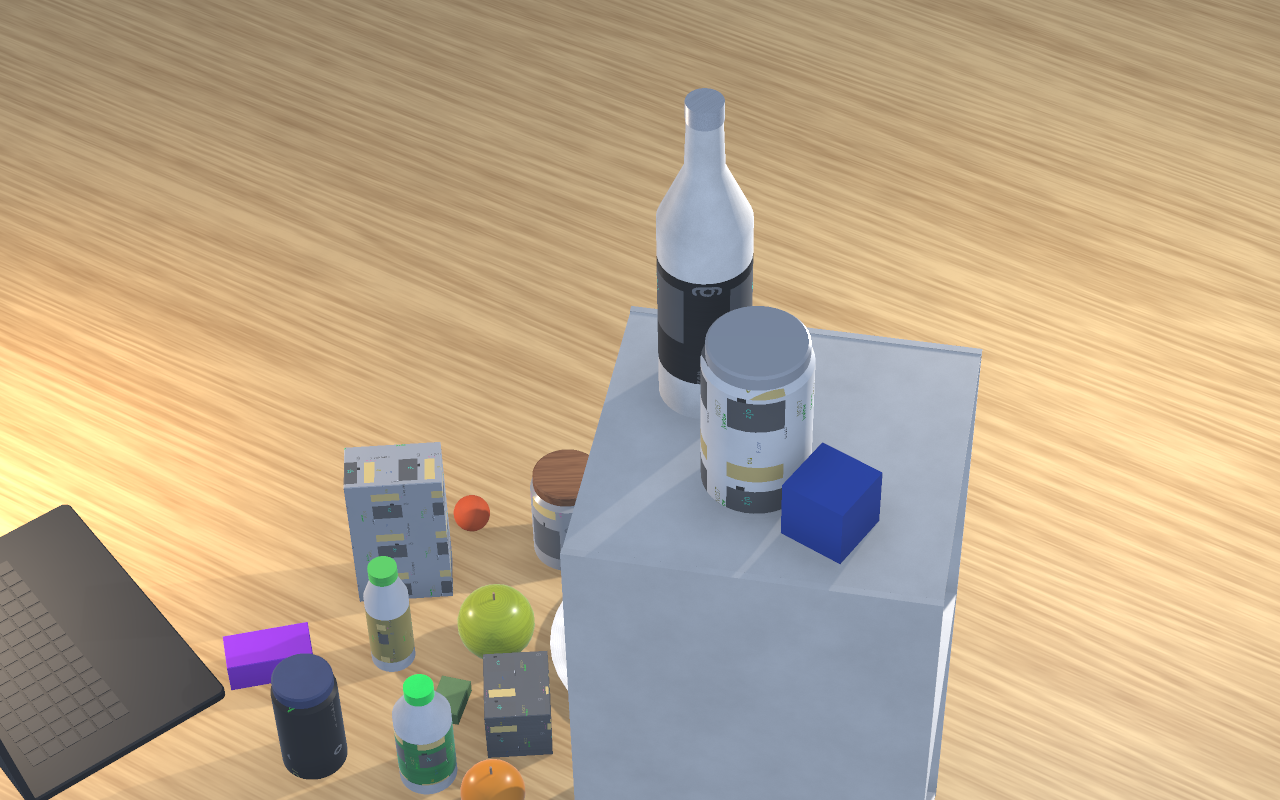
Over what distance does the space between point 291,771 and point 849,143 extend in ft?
3.790

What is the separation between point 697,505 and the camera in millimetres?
2097

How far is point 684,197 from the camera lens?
6.628ft

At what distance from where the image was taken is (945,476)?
2114 millimetres

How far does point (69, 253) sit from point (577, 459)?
2.605ft

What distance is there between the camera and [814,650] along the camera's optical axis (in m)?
2.086

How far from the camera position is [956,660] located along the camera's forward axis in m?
2.772

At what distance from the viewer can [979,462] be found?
9.741 feet

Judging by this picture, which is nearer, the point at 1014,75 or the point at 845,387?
the point at 845,387

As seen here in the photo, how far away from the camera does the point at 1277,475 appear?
2.947 metres

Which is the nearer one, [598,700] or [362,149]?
[598,700]

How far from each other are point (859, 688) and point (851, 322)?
1.073m

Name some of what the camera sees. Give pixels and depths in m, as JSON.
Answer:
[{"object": "bottle", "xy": [388, 616], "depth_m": 2.711}]

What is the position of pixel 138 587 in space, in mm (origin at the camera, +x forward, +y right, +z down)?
(2847, -537, 201)

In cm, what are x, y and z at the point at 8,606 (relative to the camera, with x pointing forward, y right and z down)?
(282.9, -67.3, 22.0)

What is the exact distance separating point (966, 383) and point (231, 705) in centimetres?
94.9

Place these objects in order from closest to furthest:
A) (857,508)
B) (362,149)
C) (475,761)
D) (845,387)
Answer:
(857,508) → (845,387) → (475,761) → (362,149)

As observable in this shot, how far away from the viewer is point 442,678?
9.003 ft
